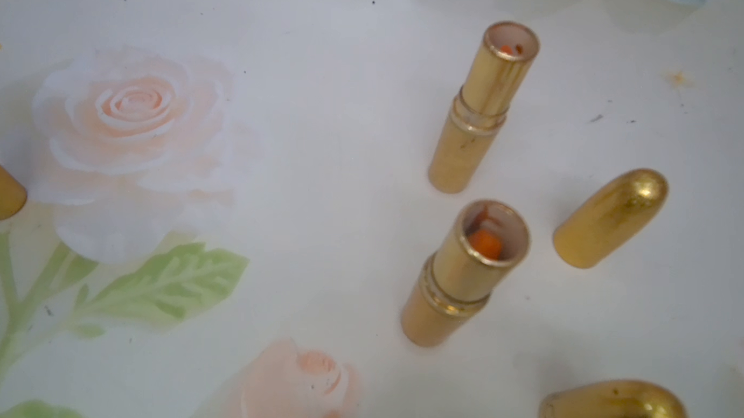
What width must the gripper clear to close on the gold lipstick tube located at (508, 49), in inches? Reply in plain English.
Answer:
For the gold lipstick tube located at (508, 49), the width is 0.7 in.
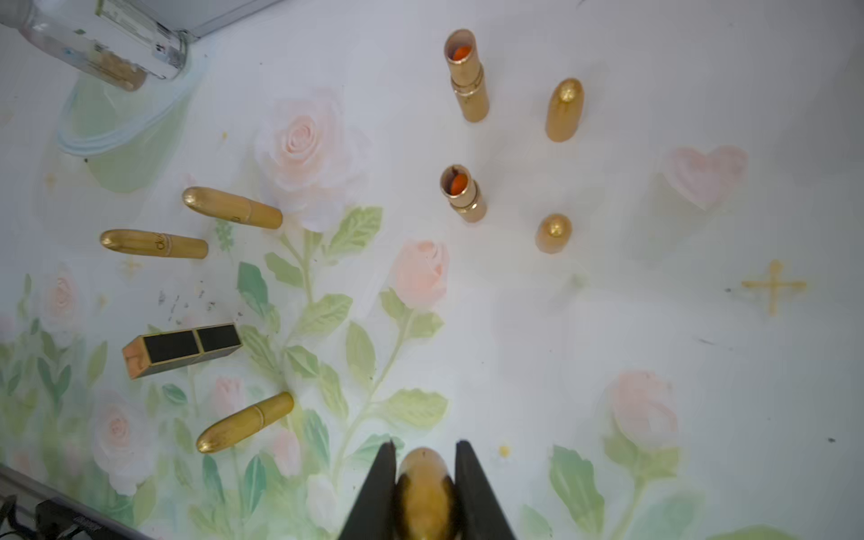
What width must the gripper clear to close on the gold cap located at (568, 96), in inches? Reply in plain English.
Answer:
For the gold cap located at (568, 96), the width is 0.7 in.
